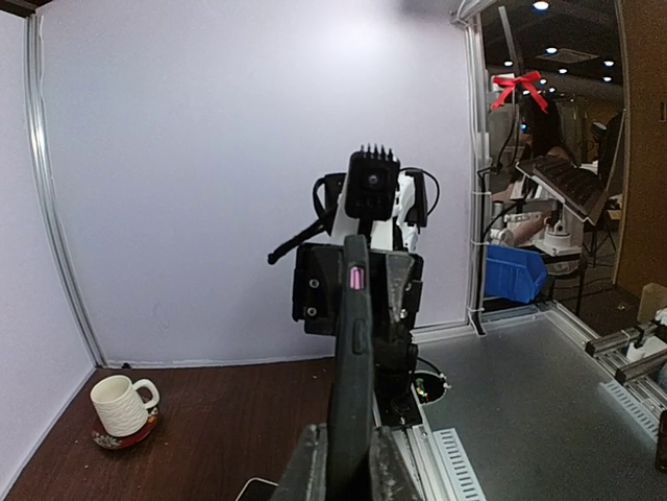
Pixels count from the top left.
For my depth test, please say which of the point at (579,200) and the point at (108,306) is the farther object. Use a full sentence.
Seen from the camera, of the point at (579,200) and the point at (108,306) the further one is the point at (108,306).

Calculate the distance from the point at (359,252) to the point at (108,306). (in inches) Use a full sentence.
The distance separating the point at (359,252) and the point at (108,306) is roughly 34.3 inches.

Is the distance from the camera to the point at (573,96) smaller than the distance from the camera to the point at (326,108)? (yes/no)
No.

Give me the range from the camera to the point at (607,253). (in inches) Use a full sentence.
The distance between the lens and the point at (607,253) is 121.3 inches.

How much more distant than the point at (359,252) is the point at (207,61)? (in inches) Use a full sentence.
Seen from the camera, the point at (207,61) lies further off than the point at (359,252) by about 17.4 inches.

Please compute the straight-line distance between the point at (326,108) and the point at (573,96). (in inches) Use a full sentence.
From the point at (326,108) to the point at (573,96) it is 167.2 inches.

